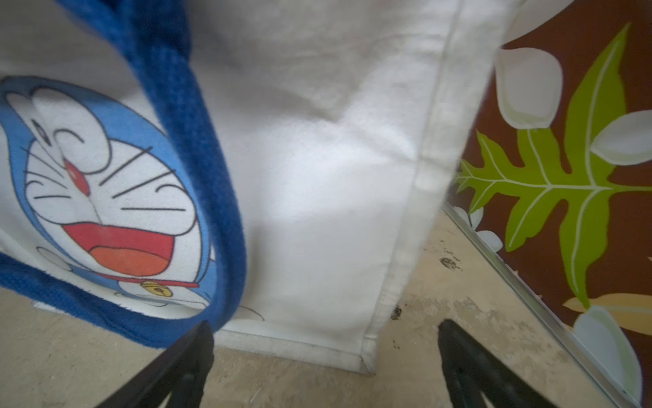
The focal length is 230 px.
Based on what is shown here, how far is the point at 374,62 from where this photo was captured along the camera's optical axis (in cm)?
6.8

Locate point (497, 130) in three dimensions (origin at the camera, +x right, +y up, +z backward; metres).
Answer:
(0.247, 0.096, -0.325)

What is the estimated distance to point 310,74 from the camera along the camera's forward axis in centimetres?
7.1

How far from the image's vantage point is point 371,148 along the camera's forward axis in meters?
0.084

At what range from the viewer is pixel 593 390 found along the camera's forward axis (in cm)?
18.2

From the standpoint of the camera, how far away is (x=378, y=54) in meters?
0.067

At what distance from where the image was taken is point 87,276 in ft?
0.493

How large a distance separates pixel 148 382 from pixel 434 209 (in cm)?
10.8

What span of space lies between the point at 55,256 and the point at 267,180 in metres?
0.158

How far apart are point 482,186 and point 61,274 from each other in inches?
18.92

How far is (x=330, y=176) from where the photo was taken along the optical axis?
3.61 inches

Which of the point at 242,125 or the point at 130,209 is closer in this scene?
the point at 242,125

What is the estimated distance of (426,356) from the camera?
0.194m

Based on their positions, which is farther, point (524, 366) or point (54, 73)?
point (524, 366)

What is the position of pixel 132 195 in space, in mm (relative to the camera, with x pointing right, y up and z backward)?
(-91, 3, -108)

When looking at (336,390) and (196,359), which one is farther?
(336,390)

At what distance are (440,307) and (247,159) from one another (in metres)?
0.230
